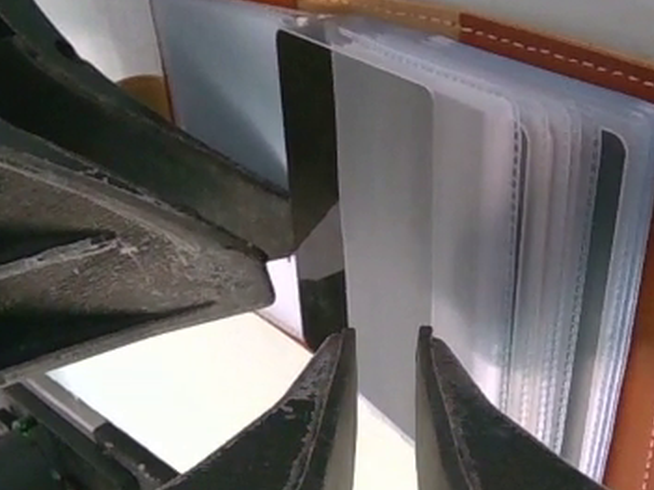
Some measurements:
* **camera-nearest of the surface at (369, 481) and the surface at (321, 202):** surface at (321, 202)
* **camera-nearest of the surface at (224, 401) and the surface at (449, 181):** surface at (449, 181)
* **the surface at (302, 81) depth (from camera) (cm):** 17.3
